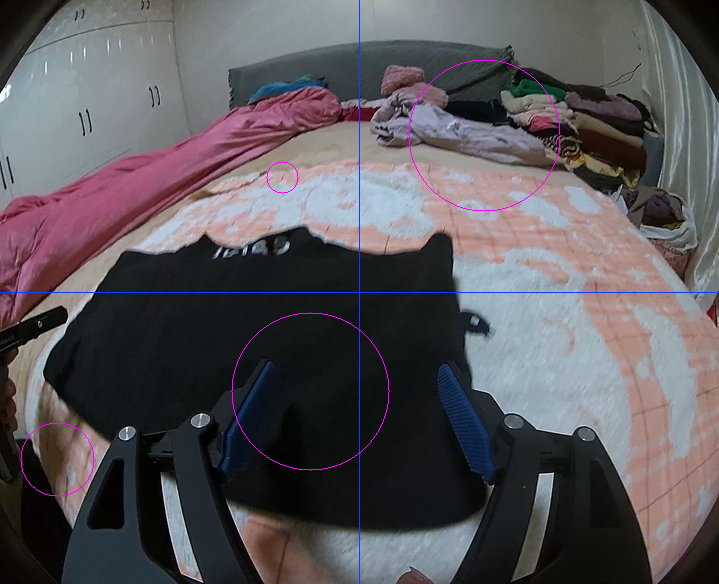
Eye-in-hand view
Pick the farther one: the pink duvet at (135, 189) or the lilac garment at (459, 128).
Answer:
the lilac garment
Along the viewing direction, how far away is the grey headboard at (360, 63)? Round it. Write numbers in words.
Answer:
one hundred forty centimetres
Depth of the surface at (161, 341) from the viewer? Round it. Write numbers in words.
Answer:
eighteen centimetres
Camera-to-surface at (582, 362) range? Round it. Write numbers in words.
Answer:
fifteen centimetres
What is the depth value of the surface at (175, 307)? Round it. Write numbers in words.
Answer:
twenty-one centimetres
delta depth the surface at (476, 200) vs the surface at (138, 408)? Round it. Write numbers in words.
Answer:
twenty-five centimetres
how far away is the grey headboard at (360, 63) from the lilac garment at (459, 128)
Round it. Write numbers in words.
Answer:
one hundred twenty-seven centimetres
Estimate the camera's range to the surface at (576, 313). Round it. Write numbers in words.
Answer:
nineteen centimetres
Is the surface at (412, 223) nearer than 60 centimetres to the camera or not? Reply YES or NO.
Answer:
YES
